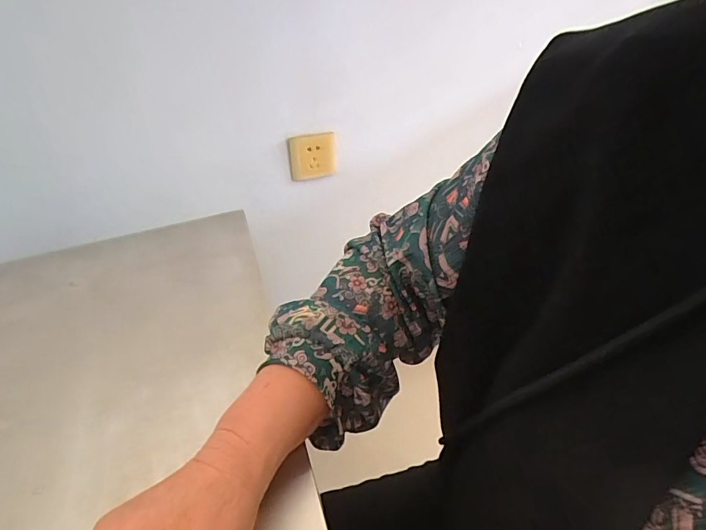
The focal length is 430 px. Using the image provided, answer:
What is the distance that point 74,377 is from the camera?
36.3cm

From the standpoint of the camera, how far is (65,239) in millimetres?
806

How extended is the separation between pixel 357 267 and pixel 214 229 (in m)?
0.234

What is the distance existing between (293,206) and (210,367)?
545 millimetres

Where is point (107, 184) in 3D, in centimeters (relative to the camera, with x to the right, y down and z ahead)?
(-42.5, -14.0, 75.1)

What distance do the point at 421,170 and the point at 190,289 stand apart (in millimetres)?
635

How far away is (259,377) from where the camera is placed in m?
0.300

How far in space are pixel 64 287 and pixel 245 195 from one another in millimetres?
428

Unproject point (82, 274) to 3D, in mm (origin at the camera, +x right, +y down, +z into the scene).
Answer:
(-285, 10, 455)

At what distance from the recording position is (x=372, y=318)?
327 millimetres

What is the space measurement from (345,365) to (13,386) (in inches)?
11.17

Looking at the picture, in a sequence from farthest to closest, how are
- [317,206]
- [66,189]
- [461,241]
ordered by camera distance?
[317,206], [66,189], [461,241]

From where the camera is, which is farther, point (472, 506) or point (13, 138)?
point (13, 138)

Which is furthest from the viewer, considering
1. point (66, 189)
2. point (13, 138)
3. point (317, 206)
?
point (317, 206)

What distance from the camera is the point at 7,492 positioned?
0.950ft

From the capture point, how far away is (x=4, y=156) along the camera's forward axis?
2.184ft

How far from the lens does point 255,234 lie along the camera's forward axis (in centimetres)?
87.4

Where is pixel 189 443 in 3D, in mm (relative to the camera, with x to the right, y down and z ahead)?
(-118, 129, 312)

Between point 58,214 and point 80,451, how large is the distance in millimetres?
599

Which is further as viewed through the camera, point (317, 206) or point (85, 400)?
point (317, 206)

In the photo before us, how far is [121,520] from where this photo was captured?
8.62 inches

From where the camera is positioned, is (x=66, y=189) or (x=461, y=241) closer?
(x=461, y=241)

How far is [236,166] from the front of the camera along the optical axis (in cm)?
78.9
